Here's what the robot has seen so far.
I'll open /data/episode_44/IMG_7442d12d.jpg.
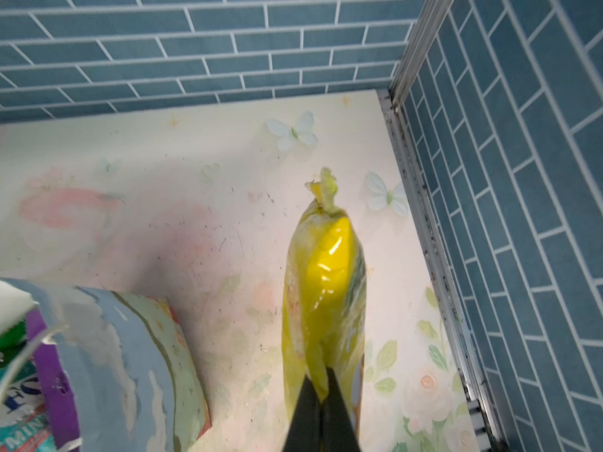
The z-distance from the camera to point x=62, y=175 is 0.523 metres.
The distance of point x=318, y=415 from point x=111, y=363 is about 0.232 metres.
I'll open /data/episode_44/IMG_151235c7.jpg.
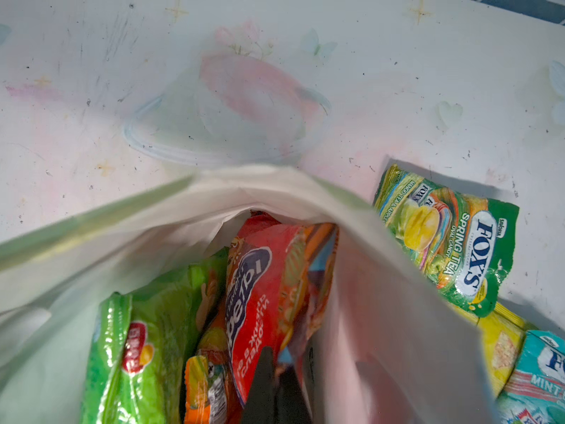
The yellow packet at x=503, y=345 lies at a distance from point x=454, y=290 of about 0.087 metres.
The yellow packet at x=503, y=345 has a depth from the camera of 0.296 metres.
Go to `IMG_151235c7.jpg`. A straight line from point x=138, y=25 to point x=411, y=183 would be 0.412 metres long.
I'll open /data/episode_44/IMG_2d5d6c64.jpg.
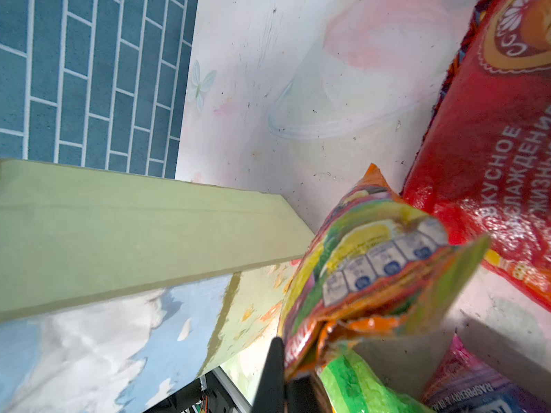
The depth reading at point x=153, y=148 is 0.600 metres.
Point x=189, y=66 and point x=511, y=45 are 0.584 metres apart.
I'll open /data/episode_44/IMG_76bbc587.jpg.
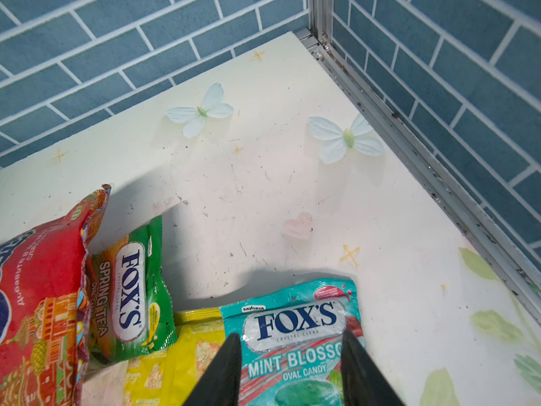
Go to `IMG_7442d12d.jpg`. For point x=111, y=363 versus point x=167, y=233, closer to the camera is point x=111, y=363.
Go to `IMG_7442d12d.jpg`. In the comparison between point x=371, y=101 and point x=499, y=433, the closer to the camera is point x=499, y=433.
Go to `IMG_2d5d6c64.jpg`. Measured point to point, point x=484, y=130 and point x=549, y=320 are 0.143 metres apart.
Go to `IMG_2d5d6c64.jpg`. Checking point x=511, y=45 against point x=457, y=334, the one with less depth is point x=511, y=45.
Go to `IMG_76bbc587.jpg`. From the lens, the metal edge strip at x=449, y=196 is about 0.277 metres away.
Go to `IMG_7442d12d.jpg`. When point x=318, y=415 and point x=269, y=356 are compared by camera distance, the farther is point x=269, y=356.
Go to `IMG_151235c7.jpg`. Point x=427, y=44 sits 0.348 metres from the camera.
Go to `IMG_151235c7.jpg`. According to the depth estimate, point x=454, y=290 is 0.293 metres from the camera.
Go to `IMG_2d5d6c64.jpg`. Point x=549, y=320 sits 0.164 metres from the camera.
